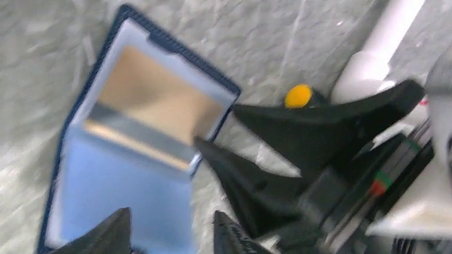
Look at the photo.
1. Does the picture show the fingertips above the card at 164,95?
No.
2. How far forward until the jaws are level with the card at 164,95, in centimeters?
9.6 cm more.
